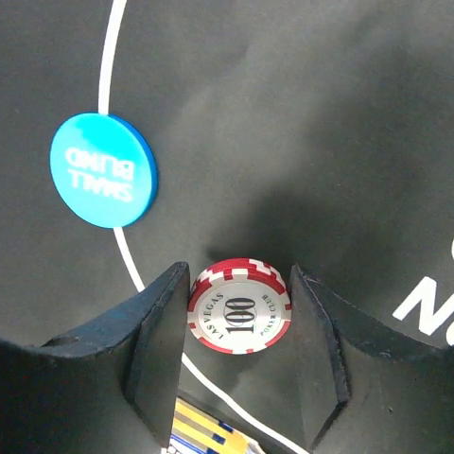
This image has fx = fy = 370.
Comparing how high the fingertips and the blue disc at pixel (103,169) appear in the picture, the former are lower.
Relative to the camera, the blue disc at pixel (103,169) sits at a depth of 16 cm.
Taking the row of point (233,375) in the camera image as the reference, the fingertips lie above it.
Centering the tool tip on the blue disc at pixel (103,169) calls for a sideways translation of 6 cm to the left.
